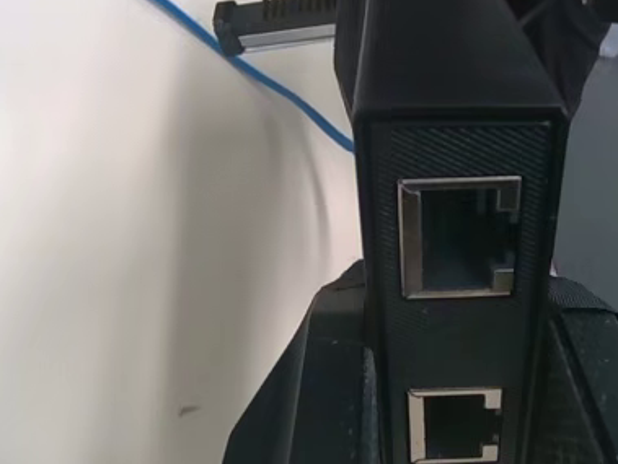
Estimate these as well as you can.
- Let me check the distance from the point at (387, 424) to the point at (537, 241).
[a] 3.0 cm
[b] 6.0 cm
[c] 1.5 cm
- a
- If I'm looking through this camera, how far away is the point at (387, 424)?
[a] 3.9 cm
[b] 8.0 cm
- b
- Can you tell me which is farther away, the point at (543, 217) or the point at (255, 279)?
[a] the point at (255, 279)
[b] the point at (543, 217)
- a
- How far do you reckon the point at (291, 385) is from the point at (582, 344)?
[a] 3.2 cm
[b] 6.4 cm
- a
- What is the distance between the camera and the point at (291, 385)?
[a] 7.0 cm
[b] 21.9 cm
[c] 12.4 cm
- a
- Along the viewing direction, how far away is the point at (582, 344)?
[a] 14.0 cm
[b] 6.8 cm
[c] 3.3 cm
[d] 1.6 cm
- b
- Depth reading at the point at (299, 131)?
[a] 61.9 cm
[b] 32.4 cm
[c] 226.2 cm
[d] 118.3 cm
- b
